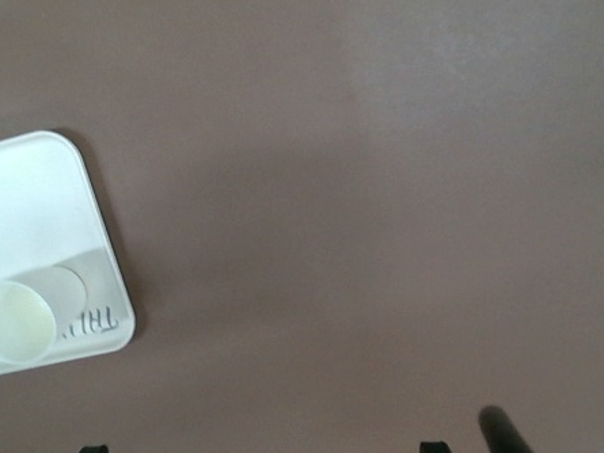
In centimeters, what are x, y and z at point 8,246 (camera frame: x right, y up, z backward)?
(-28.7, -1.9, -50.9)

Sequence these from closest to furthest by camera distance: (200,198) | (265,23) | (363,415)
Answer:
(265,23) → (200,198) → (363,415)

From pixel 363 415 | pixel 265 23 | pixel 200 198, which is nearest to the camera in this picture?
pixel 265 23

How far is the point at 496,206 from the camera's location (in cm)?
47.5

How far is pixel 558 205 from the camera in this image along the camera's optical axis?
47.2 cm

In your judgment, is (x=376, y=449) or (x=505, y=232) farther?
(x=376, y=449)

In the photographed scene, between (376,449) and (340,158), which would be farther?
(376,449)

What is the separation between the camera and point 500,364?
0.504 metres

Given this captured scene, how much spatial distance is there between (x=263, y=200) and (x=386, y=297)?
0.148 metres

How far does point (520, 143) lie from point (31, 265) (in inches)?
18.63

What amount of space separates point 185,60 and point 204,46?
20 mm

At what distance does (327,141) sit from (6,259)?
0.335 metres

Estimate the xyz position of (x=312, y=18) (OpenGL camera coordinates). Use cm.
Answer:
(0.9, 17.5, -45.3)

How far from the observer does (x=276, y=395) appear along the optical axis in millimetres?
525

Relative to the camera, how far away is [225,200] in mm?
489

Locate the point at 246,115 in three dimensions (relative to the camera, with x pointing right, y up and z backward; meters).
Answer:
(-0.049, 0.097, -0.472)

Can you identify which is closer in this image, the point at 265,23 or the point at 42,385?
the point at 265,23

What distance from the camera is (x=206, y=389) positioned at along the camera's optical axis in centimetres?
52.9

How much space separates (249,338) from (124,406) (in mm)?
158

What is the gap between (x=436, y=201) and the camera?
477 mm

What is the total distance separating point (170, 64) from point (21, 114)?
0.487ft

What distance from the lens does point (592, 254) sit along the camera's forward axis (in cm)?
47.8

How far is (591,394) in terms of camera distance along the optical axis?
1.655 feet
